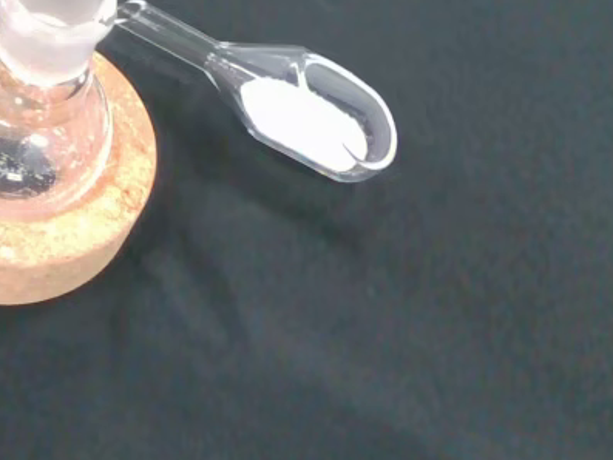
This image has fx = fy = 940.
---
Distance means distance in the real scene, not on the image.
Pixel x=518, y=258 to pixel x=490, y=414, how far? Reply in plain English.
They're about 65 mm apart.
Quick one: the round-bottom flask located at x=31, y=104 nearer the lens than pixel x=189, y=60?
yes
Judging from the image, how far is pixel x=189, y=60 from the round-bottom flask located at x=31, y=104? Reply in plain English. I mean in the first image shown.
roughly 95 mm
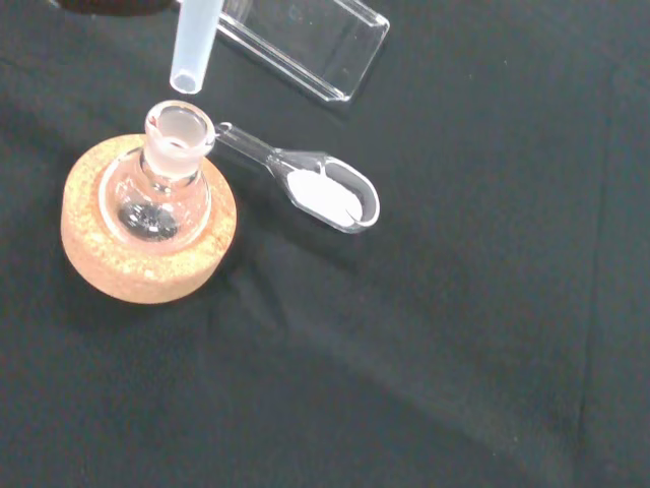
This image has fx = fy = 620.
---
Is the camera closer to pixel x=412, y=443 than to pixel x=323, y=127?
yes
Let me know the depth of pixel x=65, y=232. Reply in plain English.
Close to 287 mm.
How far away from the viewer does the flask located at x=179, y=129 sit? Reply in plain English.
It's 248 mm away.
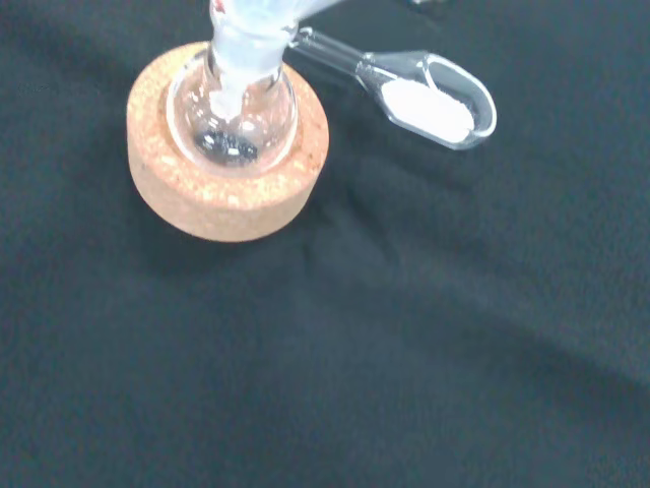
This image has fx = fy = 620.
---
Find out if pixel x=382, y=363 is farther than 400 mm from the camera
no
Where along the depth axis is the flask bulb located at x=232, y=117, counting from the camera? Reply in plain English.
Looks like 230 mm.
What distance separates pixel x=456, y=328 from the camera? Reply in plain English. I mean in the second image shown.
377 mm.
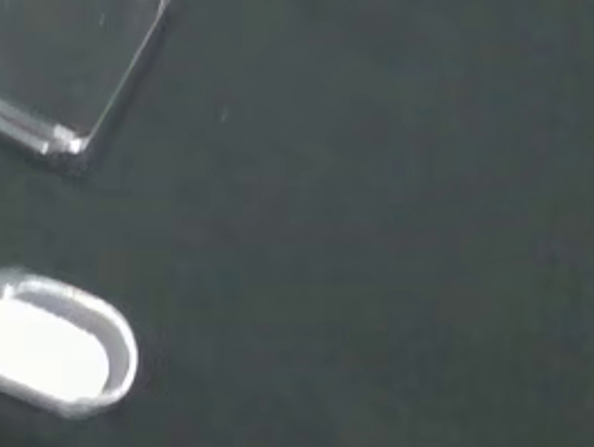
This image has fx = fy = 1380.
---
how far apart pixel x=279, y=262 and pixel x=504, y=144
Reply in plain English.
It's about 125 mm.
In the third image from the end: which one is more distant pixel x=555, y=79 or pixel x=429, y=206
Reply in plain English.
Farther: pixel x=555, y=79
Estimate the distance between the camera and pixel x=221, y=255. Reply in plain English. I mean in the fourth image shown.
It's about 479 mm away.
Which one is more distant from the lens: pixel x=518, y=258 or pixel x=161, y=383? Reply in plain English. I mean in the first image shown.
That would be pixel x=518, y=258.
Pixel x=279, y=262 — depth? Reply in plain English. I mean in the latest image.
Somewhere near 488 mm.
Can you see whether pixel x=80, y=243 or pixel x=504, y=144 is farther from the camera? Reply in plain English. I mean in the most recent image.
Pixel x=504, y=144.
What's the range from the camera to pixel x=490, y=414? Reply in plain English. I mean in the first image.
About 321 mm from the camera.
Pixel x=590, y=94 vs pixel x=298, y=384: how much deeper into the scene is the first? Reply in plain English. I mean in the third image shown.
Roughly 120 mm farther from the camera.
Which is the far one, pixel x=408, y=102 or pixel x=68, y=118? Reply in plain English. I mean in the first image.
Pixel x=408, y=102 is further.
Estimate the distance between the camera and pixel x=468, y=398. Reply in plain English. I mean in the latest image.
488 mm or so.
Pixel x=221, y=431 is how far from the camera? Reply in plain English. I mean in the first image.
About 278 mm.
